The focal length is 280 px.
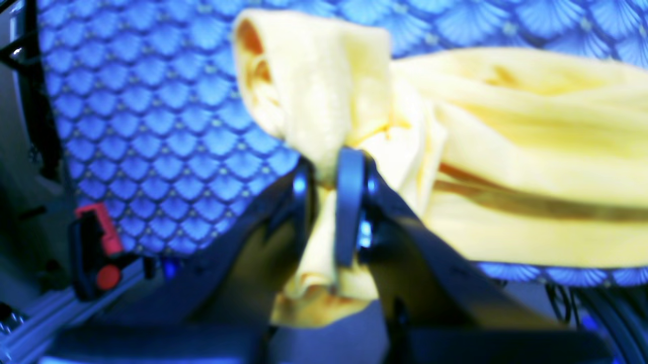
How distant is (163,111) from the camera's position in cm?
23.1

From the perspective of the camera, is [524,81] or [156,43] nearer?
[524,81]

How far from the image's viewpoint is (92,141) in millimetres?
259

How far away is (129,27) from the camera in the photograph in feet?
0.712

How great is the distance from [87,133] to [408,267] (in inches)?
12.53

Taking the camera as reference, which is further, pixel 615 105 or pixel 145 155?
pixel 145 155

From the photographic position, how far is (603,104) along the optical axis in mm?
141

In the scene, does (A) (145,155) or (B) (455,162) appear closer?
(B) (455,162)

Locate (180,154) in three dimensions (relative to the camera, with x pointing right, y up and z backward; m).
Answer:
(-0.128, 0.026, -0.239)

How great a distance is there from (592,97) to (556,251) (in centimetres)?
9.2

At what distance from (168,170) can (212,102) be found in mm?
79

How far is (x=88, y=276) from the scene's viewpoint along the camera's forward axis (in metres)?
0.259

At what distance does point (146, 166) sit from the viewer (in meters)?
0.253

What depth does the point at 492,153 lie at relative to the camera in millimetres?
157

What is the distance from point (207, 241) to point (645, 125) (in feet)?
1.021

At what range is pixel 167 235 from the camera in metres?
0.268

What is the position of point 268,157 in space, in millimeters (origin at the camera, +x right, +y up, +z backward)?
(-48, 22, -219)

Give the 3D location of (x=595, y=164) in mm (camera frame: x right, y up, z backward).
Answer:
(149, 12, -152)

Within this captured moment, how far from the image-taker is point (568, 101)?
0.475ft

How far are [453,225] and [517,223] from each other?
38 millimetres

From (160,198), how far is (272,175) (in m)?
0.122
